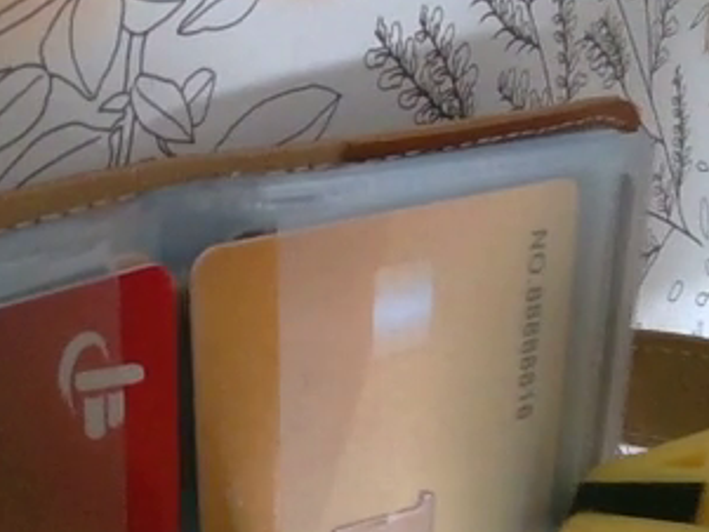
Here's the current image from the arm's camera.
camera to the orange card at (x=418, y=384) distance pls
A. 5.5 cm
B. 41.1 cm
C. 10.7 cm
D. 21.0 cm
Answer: C
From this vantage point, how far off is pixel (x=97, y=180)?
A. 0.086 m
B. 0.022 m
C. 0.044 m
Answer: A
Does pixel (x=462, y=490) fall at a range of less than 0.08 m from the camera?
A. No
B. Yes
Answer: A
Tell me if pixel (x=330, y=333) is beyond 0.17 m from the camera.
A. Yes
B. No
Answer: B
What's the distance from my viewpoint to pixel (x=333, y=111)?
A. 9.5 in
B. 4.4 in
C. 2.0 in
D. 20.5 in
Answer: B
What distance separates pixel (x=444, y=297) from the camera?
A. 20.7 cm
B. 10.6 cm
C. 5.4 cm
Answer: B
